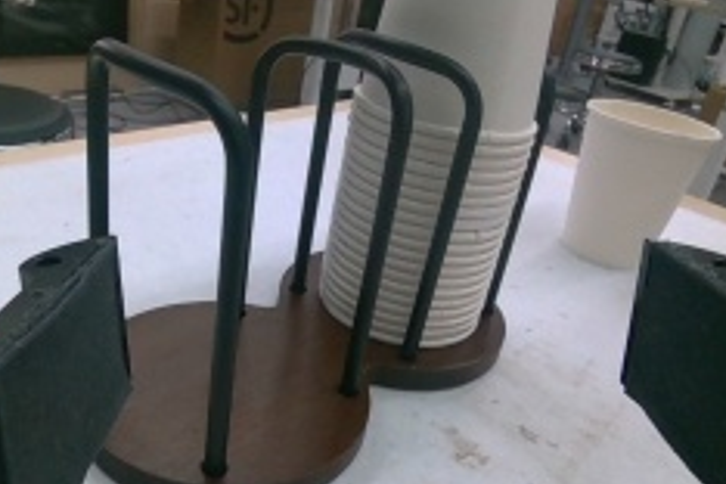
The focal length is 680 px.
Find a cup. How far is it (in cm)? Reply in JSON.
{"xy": [646, 147], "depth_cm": 37.8}
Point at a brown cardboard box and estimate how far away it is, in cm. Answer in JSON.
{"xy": [246, 7], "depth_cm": 266.2}
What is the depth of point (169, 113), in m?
2.610
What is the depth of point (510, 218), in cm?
28.7
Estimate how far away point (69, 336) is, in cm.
8.4
